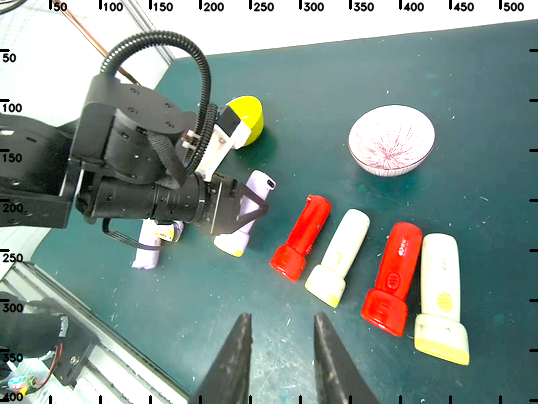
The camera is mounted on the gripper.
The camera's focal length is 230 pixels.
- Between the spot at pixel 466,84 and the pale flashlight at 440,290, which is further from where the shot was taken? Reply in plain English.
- The farther one is the spot at pixel 466,84.
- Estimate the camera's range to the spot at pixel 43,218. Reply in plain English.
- Estimated at 0.187 m.
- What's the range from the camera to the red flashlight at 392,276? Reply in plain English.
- 0.258 m, roughly.
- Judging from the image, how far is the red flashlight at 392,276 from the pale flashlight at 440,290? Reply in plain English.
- ~0.046 m
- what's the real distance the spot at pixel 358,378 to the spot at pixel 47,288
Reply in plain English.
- Around 0.671 m.
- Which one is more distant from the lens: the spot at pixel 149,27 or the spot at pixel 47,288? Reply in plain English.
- The spot at pixel 149,27 is deeper.
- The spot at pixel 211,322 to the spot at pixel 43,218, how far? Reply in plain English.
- approx 0.245 m
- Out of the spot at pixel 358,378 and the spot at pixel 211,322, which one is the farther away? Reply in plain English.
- The spot at pixel 211,322 is further.
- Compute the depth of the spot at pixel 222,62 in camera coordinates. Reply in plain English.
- 0.699 m or so.
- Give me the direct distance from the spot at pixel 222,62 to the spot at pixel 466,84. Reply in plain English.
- Approximately 0.624 m.
